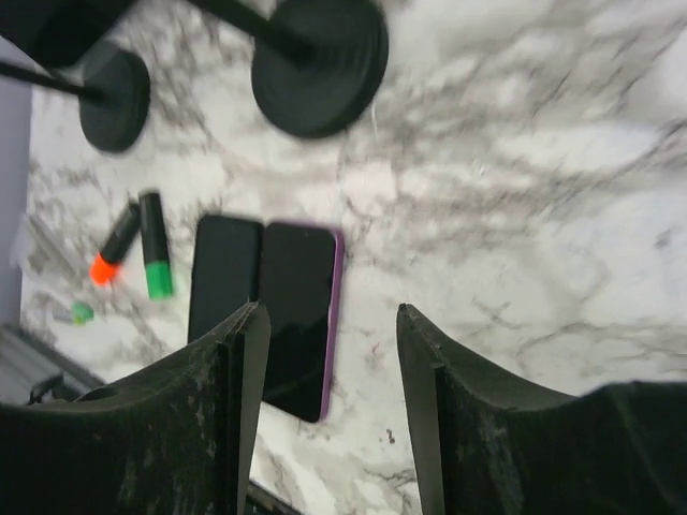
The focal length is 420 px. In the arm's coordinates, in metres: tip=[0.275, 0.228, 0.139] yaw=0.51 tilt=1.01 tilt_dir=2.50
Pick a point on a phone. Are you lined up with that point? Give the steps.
Phone: at (302, 267)
Spot straight below the gripper: (453, 294)
Error right in the image ≈ -0.109 m
Error up in the image ≈ 0.018 m
Image right, in the arm's axes = (cos(yaw), sin(yaw)) = (cos(0.51), sin(0.51)) = (0.873, 0.488)
Image up, in the arm's axes = (-sin(yaw), cos(yaw)) = (-0.488, 0.873)
Move = error right × image right + error up × image up = -0.109 × (0.873, 0.488) + 0.018 × (-0.488, 0.873) = (-0.104, -0.037) m
Target = tip + move = (0.275, 0.228) + (-0.104, -0.037) = (0.171, 0.191) m
Distance to move = √((-0.104)² + (-0.037)²) = 0.110 m
Lined up (within 0.02 m)? 0.110 ≥ 0.02, so no
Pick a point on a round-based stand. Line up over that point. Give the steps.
Round-based stand: at (313, 99)
Spot straight below the gripper: (453, 294)
Error right in the image ≈ -0.090 m
Error up in the image ≈ 0.134 m
Image right, in the arm's axes = (cos(yaw), sin(yaw)) = (cos(0.51), sin(0.51)) = (0.873, 0.488)
Image up, in the arm's axes = (-sin(yaw), cos(yaw)) = (-0.488, 0.873)
Move = error right × image right + error up × image up = -0.090 × (0.873, 0.488) + 0.134 × (-0.488, 0.873) = (-0.144, 0.073) m
Target = tip + move = (0.275, 0.228) + (-0.144, 0.073) = (0.131, 0.301) m
Distance to move = √((-0.144)² + 0.073²) = 0.161 m
Already lined up (within 0.02 m)? 0.161 ≥ 0.02, so no
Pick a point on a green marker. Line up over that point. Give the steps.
Green marker: at (154, 233)
Spot straight below the gripper: (453, 294)
Error right in the image ≈ -0.287 m
Error up in the image ≈ 0.053 m
Image right, in the arm's axes = (cos(yaw), sin(yaw)) = (cos(0.51), sin(0.51)) = (0.873, 0.488)
Image up, in the arm's axes = (-sin(yaw), cos(yaw)) = (-0.488, 0.873)
Move = error right × image right + error up × image up = -0.287 × (0.873, 0.488) + 0.053 × (-0.488, 0.873) = (-0.276, -0.094) m
Target = tip + move = (0.275, 0.228) + (-0.276, -0.094) = (-0.001, 0.134) m
Distance to move = √((-0.276)² + (-0.094)²) = 0.292 m
Already lined up (within 0.02 m)? 0.292 ≥ 0.02, so no
